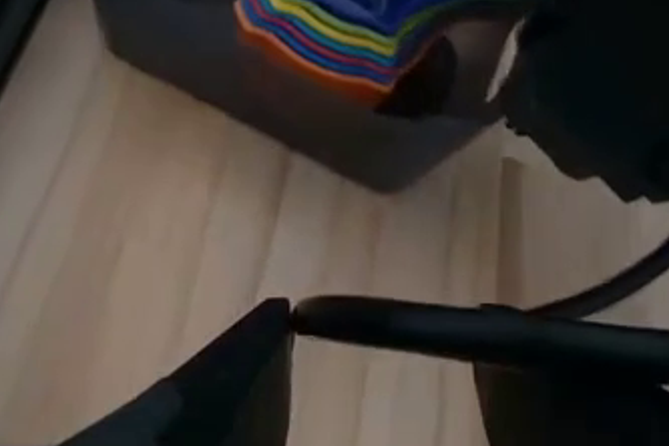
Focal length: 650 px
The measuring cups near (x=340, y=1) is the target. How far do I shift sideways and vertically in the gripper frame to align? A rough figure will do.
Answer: left: 1 centimetre, up: 5 centimetres
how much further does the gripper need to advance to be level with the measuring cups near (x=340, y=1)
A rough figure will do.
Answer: approximately 18 centimetres
